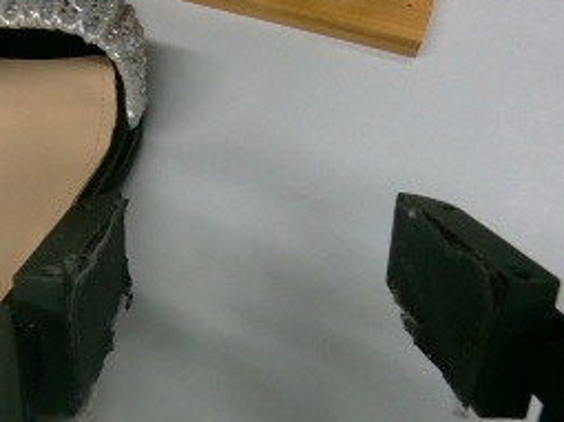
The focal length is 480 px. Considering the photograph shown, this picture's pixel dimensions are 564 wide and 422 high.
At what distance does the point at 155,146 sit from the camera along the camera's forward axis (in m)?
0.19

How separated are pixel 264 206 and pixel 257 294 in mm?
33

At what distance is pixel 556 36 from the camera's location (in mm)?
211

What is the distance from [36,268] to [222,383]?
9.8 cm

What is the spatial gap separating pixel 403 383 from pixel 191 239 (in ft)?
0.27

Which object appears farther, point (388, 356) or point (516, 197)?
point (516, 197)

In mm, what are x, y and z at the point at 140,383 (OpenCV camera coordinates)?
(-46, 55, 151)

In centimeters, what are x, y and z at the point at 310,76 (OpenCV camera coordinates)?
(1.1, -5.6, 20.1)

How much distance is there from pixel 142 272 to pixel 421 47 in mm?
146

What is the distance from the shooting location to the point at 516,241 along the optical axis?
0.573 feet

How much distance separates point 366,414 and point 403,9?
156 mm

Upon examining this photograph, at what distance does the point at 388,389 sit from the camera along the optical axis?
15.4cm

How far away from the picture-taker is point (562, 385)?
0.07 metres

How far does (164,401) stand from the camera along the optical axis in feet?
0.49

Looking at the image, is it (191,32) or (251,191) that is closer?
(251,191)

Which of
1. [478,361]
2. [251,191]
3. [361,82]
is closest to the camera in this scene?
[478,361]

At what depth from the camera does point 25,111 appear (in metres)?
0.17

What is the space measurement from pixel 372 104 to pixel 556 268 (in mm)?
85

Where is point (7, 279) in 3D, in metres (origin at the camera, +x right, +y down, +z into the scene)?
(-0.074, 0.019, 0.121)

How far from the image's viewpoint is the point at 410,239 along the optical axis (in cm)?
9.8

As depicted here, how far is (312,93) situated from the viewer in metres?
0.20

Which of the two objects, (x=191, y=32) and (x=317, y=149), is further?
(x=191, y=32)

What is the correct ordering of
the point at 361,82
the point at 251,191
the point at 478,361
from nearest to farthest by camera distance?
the point at 478,361
the point at 251,191
the point at 361,82
